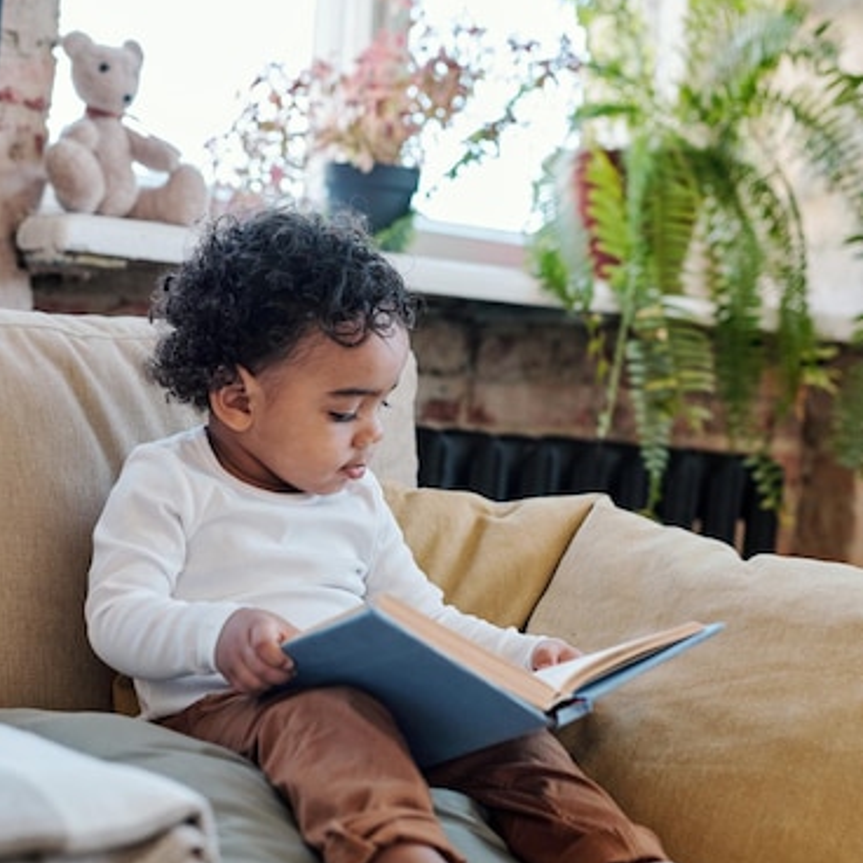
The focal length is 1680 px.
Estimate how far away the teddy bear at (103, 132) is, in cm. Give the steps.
Edges: (126, 41), (126, 218)
True span ≈ 25.6 cm
Span in pixels = 218 − 41 = 177 px
Distance from the camera = focal length × true span ÷ span in pixels = 1680 × 25.6 ÷ 177 = 243.0 cm
